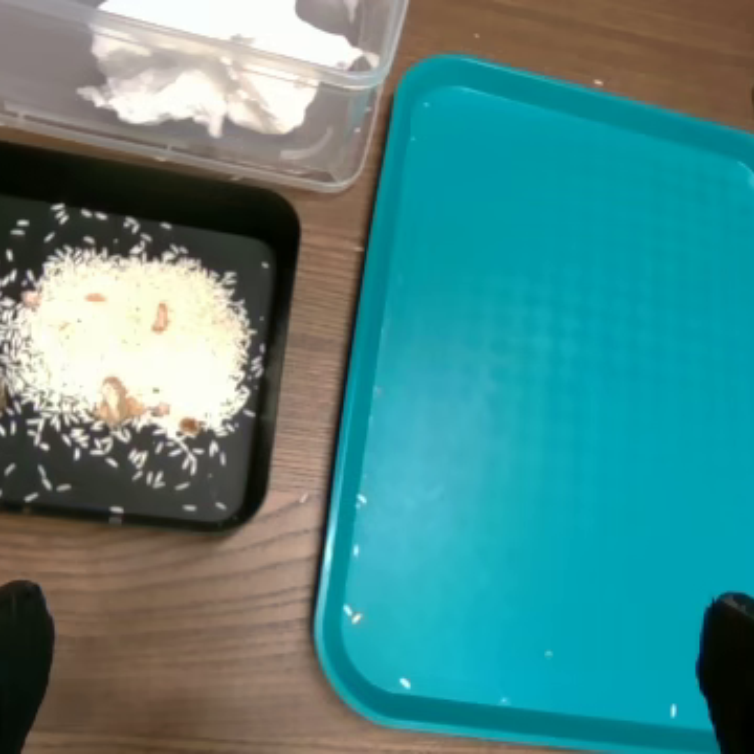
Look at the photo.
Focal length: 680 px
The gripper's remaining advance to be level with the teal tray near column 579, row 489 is 258 millimeters.
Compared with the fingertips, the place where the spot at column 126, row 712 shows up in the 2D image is lower.
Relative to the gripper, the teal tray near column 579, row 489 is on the right.
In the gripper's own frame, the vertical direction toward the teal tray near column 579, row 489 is down.
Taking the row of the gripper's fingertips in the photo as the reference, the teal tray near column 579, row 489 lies above it.
